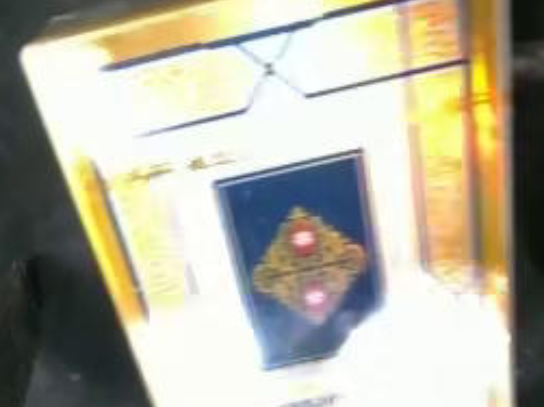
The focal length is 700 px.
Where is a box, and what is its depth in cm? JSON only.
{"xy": [276, 104], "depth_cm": 9.1}
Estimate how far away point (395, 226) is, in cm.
10.1
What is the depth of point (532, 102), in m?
0.109
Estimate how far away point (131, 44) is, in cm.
8.7
